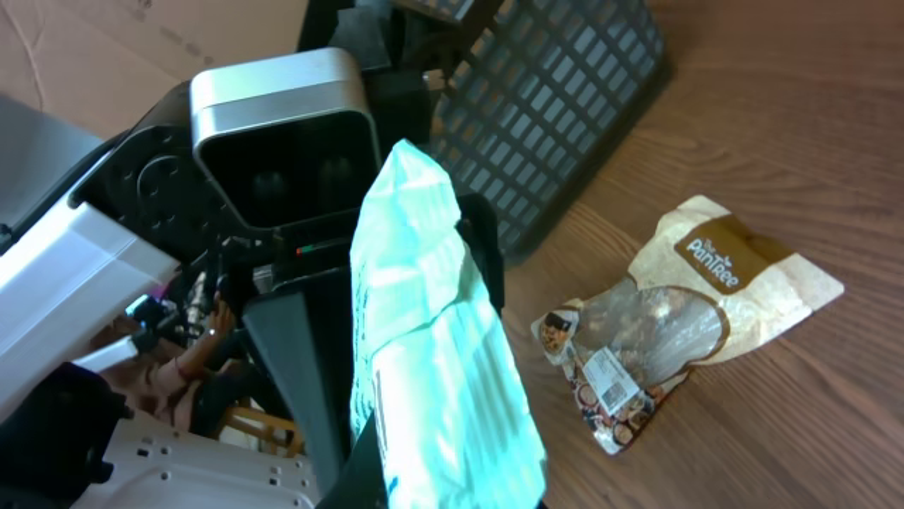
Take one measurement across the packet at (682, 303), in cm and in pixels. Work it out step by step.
Real size ~ 21.5 cm
Endpoints: (569, 384), (772, 240)
Apparent size = sqrt((772 - 569)**2 + (384 - 240)**2) = 249 px
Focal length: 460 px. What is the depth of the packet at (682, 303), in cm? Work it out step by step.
Depth = focal length * real size / apparent size = 460 * 21.5 / 249 = 39.7 cm
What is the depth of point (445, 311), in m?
0.073
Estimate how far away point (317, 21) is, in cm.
18.6
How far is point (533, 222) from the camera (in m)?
0.578
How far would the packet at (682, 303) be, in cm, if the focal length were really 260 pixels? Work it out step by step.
Depth = focal length * real size / apparent size = 260 * 21.5 / 249 = 22.4 cm
